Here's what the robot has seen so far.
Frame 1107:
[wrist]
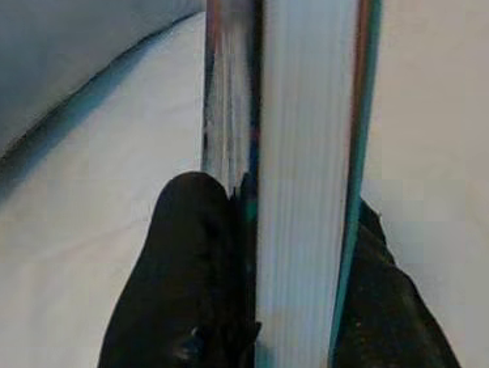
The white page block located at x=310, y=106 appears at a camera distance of 6 centimetres.
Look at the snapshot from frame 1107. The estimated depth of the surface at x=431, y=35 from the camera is 39 centimetres.
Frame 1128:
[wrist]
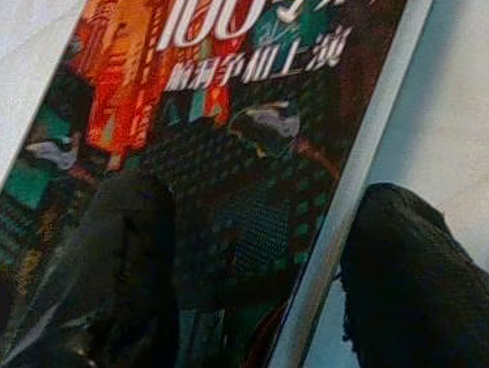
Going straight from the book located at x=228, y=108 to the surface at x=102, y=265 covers 7 centimetres.
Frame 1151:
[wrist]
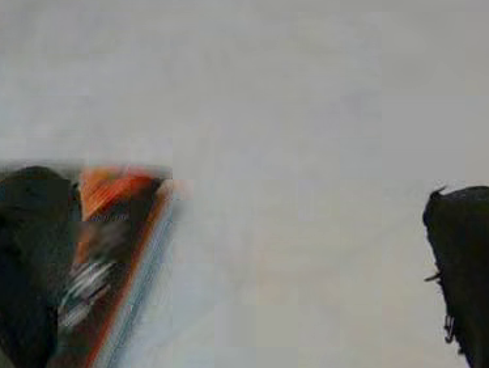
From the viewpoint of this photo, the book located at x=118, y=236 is 26 centimetres away.
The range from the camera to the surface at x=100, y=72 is 42 centimetres.
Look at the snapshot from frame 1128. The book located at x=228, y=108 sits 13 centimetres from the camera.
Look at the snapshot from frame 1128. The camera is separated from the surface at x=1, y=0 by 23 centimetres.
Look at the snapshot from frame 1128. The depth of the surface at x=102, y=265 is 7 centimetres.
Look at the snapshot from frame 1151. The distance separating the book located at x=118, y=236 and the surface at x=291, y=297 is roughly 9 centimetres.
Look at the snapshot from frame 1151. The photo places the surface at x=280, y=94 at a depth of 37 centimetres.
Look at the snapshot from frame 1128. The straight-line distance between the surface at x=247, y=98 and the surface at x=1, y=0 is 17 centimetres.
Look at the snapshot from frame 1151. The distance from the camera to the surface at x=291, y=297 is 25 centimetres.
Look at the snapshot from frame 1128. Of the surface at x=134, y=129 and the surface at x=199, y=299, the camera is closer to the surface at x=199, y=299.
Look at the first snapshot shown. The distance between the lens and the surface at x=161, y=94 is 40 centimetres.
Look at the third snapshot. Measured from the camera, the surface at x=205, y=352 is 24 centimetres away.
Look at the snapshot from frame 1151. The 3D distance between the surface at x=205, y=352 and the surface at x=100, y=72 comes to 27 centimetres.
